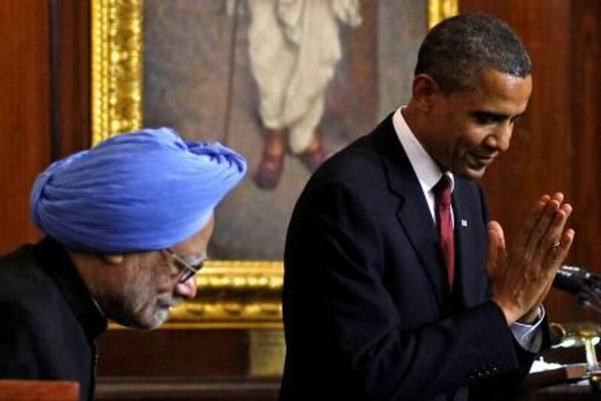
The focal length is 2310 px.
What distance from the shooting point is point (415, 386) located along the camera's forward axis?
4660mm

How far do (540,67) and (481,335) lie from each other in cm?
396

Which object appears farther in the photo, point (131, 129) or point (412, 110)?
point (131, 129)

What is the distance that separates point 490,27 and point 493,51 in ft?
0.21

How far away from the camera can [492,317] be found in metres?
4.75

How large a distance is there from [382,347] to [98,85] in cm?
319

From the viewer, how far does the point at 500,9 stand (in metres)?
8.51

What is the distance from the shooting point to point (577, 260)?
8583mm

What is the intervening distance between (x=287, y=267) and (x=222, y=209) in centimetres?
308

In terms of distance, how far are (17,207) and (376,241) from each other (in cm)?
293

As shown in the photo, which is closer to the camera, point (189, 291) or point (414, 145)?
point (189, 291)

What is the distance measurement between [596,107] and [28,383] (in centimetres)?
579

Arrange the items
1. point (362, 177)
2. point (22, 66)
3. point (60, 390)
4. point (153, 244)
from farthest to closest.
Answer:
point (22, 66) > point (362, 177) > point (153, 244) > point (60, 390)

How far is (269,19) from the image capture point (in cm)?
794

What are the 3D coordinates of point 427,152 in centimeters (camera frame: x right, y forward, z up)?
(27, 496, 10)

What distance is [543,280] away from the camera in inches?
189

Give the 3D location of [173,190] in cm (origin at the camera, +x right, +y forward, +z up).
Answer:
(-22, 400, 2)

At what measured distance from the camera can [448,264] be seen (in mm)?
4970

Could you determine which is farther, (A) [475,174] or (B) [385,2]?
(B) [385,2]

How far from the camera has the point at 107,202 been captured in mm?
3948

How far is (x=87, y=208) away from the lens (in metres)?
3.96

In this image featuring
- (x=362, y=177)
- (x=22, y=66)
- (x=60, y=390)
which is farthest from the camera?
(x=22, y=66)

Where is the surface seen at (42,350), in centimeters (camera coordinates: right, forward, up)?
(-43, 384, -25)
